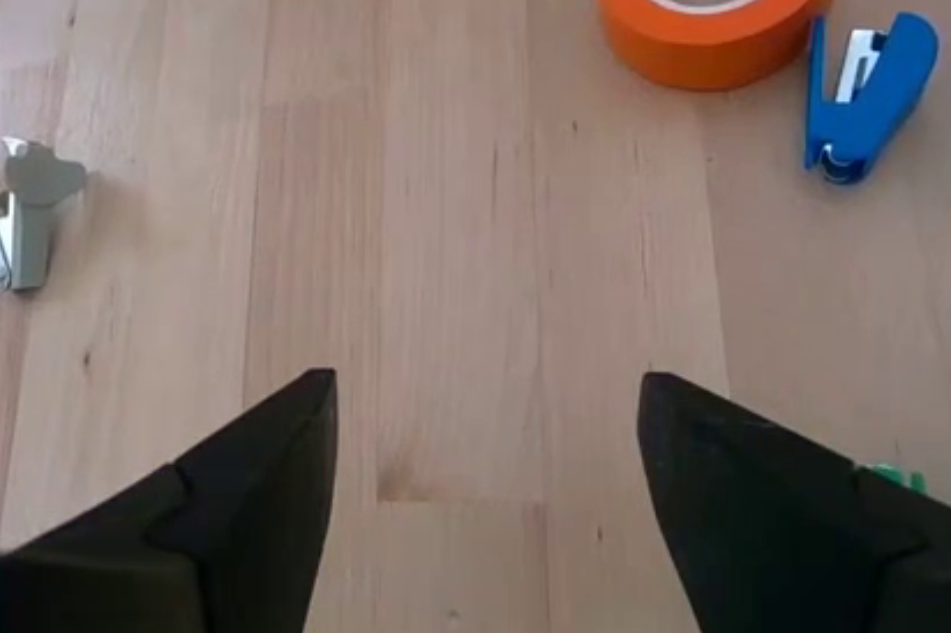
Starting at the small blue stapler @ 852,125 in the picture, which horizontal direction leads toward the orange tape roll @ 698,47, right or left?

Left.

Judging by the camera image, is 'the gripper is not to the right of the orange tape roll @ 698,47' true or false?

True.

